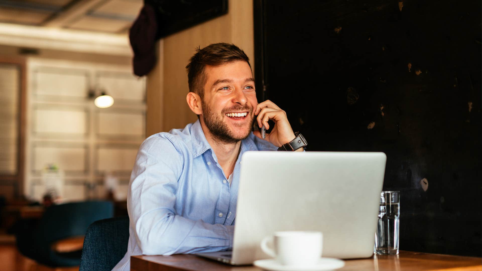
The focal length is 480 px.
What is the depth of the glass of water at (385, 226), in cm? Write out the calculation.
Edges: (388, 190), (386, 254)
True size ~ 20.1 cm
Apparent size = sqrt((388 - 386)**2 + (254 - 190)**2) = 64 px
Distance from the camera = focal length * true size / apparent size = 480 * 20.1 / 64 = 150.8 cm
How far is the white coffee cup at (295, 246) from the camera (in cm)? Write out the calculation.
Edges: (260, 247), (322, 247)
True size ~ 12.1 cm
Apparent size = 322 - 260 = 62 px
Distance from the camera = focal length * true size / apparent size = 480 * 12.1 / 62 = 93.7 cm
